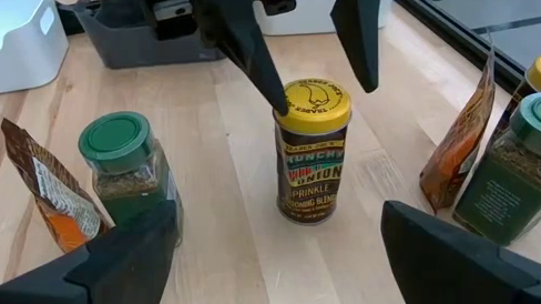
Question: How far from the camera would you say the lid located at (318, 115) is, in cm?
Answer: 21.6 cm

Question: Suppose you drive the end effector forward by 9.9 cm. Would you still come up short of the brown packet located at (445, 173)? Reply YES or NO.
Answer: YES

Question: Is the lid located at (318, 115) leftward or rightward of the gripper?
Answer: right

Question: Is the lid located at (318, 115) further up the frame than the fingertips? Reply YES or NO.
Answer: YES

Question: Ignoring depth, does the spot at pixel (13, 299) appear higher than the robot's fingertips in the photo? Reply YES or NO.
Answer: NO

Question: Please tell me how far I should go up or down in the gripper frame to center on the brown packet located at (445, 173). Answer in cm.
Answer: down 5.2 cm

